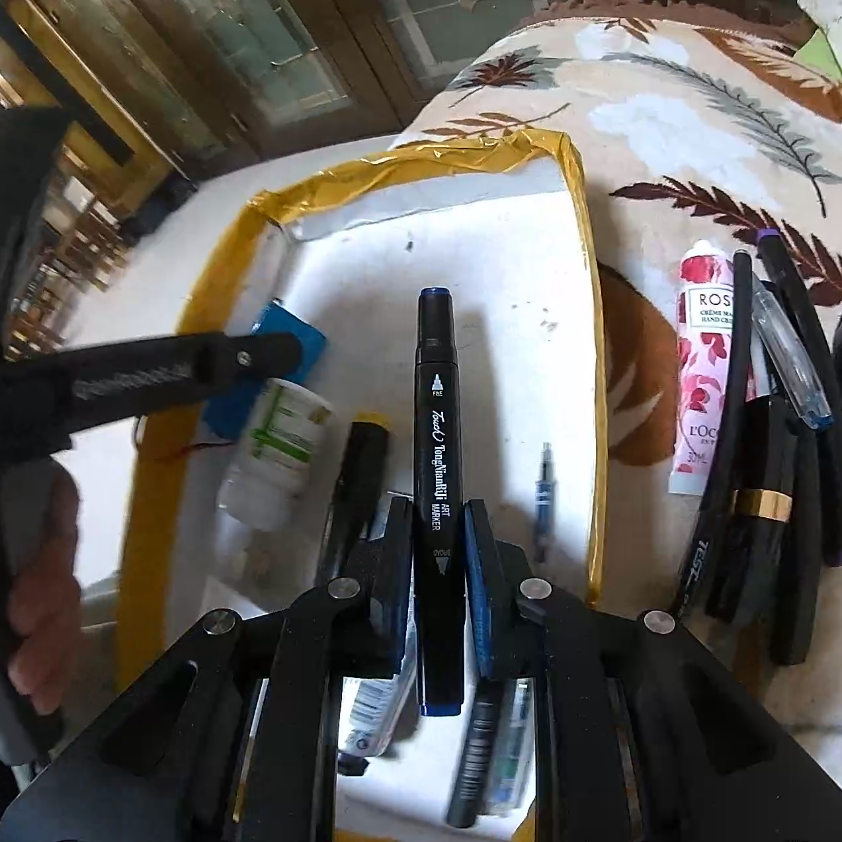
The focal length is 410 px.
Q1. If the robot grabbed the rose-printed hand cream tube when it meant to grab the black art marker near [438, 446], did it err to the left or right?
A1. Right.

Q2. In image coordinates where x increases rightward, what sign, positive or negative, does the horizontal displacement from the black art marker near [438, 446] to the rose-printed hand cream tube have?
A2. Positive.

